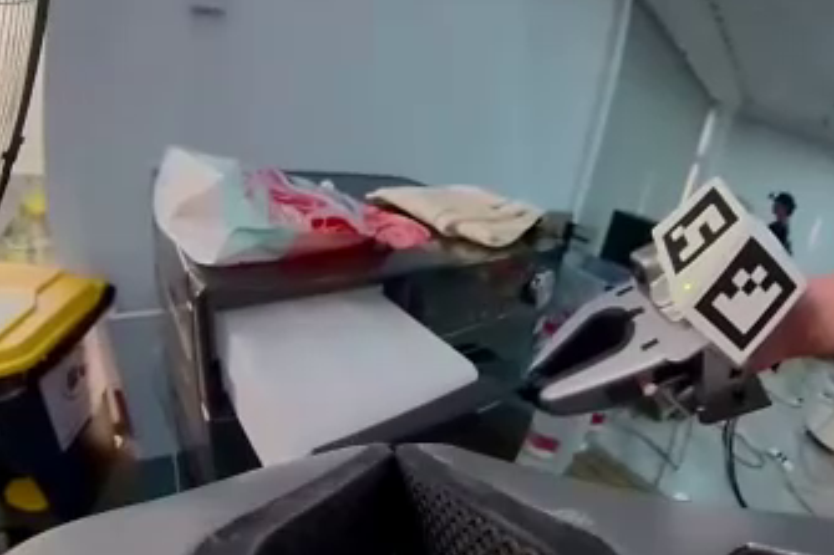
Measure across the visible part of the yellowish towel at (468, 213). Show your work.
Real size ≈ 23.8 cm
Edge pixels: (378, 189), (528, 229)
Size in pixels = √((528 − 378)² + (229 − 189)²) = 155 px
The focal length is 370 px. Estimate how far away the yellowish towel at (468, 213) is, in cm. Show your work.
Distance = focal length × real size / size in pixels = 370 × 23.8 / 155 = 56.8 cm
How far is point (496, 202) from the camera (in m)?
0.59
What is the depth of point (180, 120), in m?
0.82
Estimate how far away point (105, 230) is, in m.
0.80
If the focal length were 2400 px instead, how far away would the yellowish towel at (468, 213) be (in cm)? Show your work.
Distance = focal length × real size / size in pixels = 2400 × 23.8 / 155 = 368.5 cm
